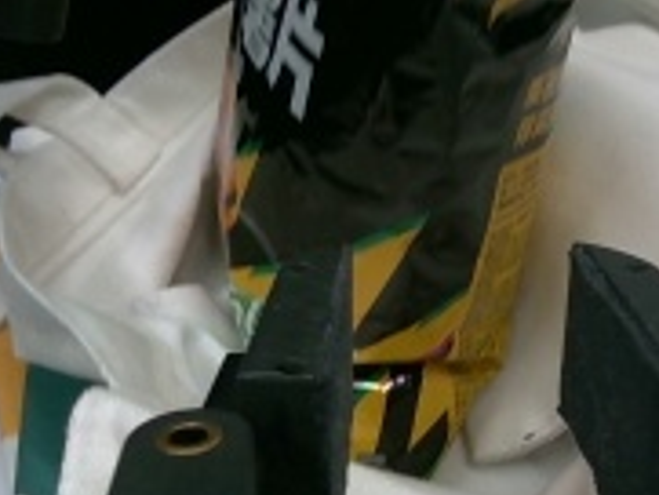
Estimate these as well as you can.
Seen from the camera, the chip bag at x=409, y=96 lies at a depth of 16.1 centimetres.
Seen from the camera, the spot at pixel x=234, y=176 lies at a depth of 19.0 centimetres.
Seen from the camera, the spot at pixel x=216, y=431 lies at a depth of 7.0 centimetres.
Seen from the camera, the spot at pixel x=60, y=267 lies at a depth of 25.5 centimetres.
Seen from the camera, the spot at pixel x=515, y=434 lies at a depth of 20.7 centimetres.
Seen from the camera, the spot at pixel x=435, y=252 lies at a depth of 18.0 centimetres.
